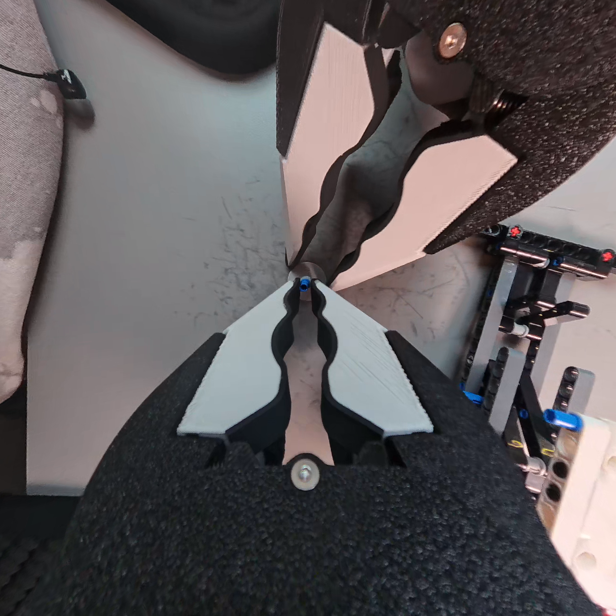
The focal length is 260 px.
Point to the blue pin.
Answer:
[304, 285]

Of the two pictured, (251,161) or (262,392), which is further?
(251,161)

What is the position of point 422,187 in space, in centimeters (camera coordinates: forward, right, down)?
(9.0, 4.0, -4.2)

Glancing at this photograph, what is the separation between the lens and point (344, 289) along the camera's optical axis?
0.532 feet

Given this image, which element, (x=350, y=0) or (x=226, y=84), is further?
(x=226, y=84)

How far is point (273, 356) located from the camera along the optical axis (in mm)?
85

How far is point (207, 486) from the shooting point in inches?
1.96

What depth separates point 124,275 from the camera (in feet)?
0.561

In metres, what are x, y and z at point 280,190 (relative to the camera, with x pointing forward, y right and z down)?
(0.157, -0.017, -0.071)

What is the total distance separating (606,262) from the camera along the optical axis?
0.133m

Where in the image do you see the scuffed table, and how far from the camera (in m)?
(150,233), 0.166 m

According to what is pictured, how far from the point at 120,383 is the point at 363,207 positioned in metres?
0.202

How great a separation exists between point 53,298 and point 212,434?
0.631ft

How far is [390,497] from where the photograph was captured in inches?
1.91

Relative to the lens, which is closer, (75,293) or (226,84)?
(226,84)

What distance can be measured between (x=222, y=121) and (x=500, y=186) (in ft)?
0.497

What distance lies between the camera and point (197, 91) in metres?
0.152

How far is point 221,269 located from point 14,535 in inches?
9.37

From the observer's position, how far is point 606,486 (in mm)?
82
